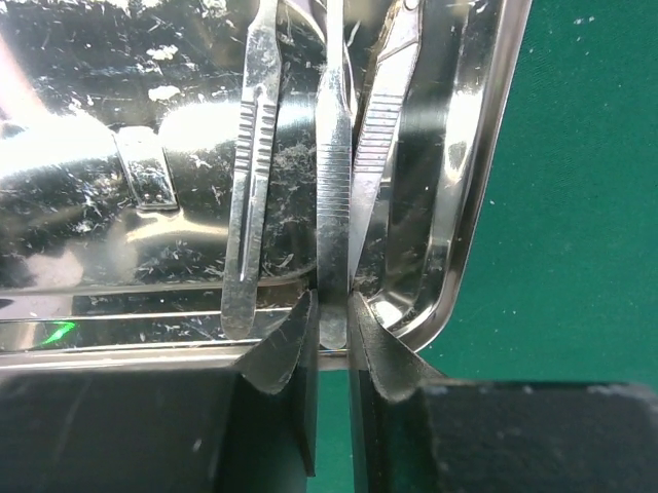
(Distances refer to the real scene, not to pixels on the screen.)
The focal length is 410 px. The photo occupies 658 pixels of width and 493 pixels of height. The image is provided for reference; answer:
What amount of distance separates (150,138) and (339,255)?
6.3cm

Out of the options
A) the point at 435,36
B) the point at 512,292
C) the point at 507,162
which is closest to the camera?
the point at 435,36

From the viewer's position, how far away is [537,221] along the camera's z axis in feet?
0.439

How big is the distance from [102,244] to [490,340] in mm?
151

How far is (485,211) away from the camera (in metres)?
0.130

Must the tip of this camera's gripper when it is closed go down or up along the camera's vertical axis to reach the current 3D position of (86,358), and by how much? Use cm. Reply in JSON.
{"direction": "down", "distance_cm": 2.4}

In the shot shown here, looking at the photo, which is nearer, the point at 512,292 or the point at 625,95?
the point at 625,95

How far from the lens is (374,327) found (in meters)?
0.107

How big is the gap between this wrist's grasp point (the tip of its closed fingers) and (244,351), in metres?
0.042

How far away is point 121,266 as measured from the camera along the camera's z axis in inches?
5.28

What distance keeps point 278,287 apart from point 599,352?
147 mm

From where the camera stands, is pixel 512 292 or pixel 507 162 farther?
pixel 512 292

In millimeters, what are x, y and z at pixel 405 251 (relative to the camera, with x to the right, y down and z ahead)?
(23, -1, 136)

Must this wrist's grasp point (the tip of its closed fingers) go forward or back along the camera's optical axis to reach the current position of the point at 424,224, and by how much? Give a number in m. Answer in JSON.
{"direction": "back", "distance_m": 0.019}

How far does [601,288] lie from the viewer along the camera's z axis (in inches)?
6.10

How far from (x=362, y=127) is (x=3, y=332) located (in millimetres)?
149

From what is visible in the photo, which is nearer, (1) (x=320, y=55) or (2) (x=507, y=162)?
(1) (x=320, y=55)

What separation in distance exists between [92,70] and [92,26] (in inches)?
0.40

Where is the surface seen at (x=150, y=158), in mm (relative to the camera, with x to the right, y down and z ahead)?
(-52, -26, 113)

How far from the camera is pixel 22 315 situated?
143 mm

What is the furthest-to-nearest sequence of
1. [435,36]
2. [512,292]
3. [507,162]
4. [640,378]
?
1. [640,378]
2. [512,292]
3. [507,162]
4. [435,36]

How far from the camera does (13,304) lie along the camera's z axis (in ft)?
0.459

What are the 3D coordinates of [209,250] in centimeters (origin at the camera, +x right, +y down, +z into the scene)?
(-4.2, -0.1, 13.3)

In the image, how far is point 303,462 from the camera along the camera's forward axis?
74 mm

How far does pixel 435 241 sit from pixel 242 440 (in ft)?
0.346

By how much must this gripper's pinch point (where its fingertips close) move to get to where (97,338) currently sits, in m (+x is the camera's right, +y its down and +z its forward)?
(-0.090, 0.015, 0.003)

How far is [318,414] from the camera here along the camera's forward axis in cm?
19.6
